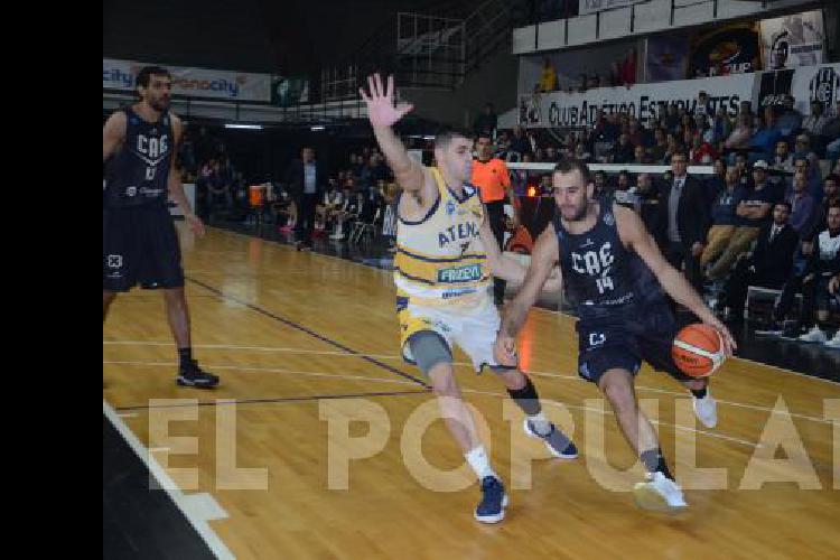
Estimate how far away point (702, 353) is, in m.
5.08
